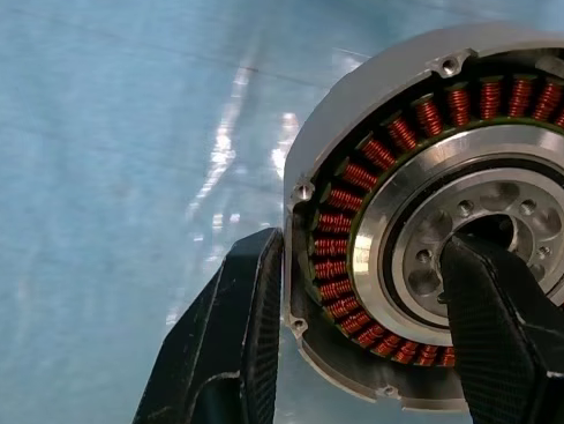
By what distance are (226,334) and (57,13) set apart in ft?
0.517

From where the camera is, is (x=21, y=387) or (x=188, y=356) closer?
(x=188, y=356)

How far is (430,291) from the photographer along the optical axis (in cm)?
9.8

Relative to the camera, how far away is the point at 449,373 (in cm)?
11.2

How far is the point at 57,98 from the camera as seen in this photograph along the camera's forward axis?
16.6 centimetres

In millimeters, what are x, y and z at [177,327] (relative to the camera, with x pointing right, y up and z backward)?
(-15, -17, -68)

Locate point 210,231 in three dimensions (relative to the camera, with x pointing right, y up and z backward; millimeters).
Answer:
(-24, -7, -155)

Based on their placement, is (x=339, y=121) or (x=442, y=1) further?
(x=442, y=1)

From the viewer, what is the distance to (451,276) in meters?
0.088

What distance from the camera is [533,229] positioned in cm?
9.1

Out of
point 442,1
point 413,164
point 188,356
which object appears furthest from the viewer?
point 442,1

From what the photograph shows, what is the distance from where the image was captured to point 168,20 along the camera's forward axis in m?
0.163

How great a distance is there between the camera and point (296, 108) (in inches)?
6.05

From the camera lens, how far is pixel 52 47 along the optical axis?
0.552ft

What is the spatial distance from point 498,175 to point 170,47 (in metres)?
0.122

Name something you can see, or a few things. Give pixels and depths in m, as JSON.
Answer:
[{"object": "motor housing", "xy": [374, 61], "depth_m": 0.096}, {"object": "spoked rotor", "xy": [466, 104], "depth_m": 0.082}]

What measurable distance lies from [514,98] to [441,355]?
61 millimetres

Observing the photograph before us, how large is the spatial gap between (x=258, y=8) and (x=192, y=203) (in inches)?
2.84
